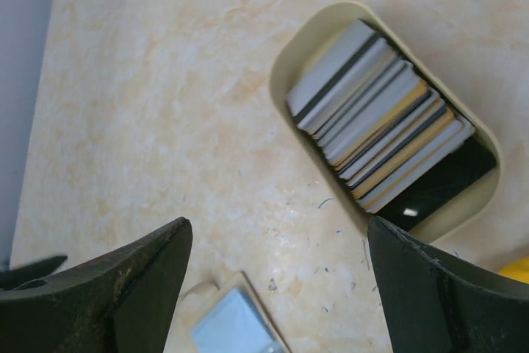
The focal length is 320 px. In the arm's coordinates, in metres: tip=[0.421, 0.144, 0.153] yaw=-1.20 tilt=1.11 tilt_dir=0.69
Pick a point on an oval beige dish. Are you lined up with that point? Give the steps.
Oval beige dish: at (285, 66)
Where the gripper would land if lowered straight down: (347, 223)
Offset right in the picture ≈ -0.053 m
Offset up in the picture ≈ 0.133 m
Picture right, in the arm's axes = (cos(yaw), sin(yaw)) = (cos(-1.20), sin(-1.20)) = (0.362, -0.932)
Picture up, in the arm's axes = (-sin(yaw), cos(yaw)) = (0.932, 0.362)
Move = offset right · picture right + offset up · picture up = -0.053 · (0.362, -0.932) + 0.133 · (0.932, 0.362) = (0.105, 0.098) m
Target = tip + move = (0.421, 0.144) + (0.105, 0.098) = (0.526, 0.242) m
Length of the move = √(0.105² + 0.098²) = 0.144 m
Lined up (within 0.02 m)? 0.144 ≥ 0.02, so no
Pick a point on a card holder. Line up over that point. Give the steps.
Card holder: at (234, 320)
Where the gripper would land if lowered straight down: (347, 223)
Offset right in the picture ≈ -0.138 m
Offset up in the picture ≈ -0.095 m
Picture right, in the arm's axes = (cos(yaw), sin(yaw)) = (cos(-1.20), sin(-1.20)) = (0.362, -0.932)
Picture up, in the arm's axes = (-sin(yaw), cos(yaw)) = (0.932, 0.362)
Move = offset right · picture right + offset up · picture up = -0.138 · (0.362, -0.932) + (-0.095) · (0.932, 0.362) = (-0.138, 0.094) m
Target = tip + move = (0.421, 0.144) + (-0.138, 0.094) = (0.283, 0.238) m
Length of the move = √((-0.138)² + 0.094²) = 0.167 m
Lined up to begin with (within 0.02 m)? 0.167 ≥ 0.02, so no
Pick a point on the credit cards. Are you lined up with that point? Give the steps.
Credit cards: at (380, 132)
Where the gripper would land if lowered straight down: (347, 223)
Offset right in the picture ≈ 0.024 m
Offset up in the picture ≈ 0.064 m
Picture right, in the arm's axes = (cos(yaw), sin(yaw)) = (cos(-1.20), sin(-1.20)) = (0.362, -0.932)
Picture up, in the arm's axes = (-sin(yaw), cos(yaw)) = (0.932, 0.362)
Move = offset right · picture right + offset up · picture up = 0.024 · (0.362, -0.932) + 0.064 · (0.932, 0.362) = (0.068, 0.001) m
Target = tip + move = (0.421, 0.144) + (0.068, 0.001) = (0.489, 0.145) m
Length of the move = √(0.068² + 0.001²) = 0.068 m
Lined up (within 0.02 m)? 0.068 ≥ 0.02, so no
